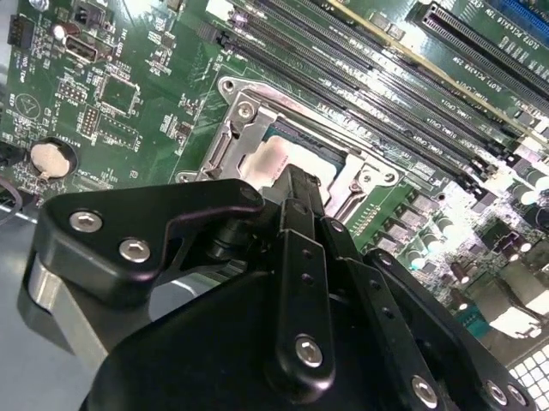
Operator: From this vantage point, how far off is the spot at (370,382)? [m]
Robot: 0.071
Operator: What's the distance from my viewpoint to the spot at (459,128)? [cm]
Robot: 16.2
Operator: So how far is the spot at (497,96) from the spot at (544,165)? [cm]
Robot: 4.9
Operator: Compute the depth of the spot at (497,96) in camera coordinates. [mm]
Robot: 159
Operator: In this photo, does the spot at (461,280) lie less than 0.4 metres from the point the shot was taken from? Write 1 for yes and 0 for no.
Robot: 1
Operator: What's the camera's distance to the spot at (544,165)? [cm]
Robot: 17.4
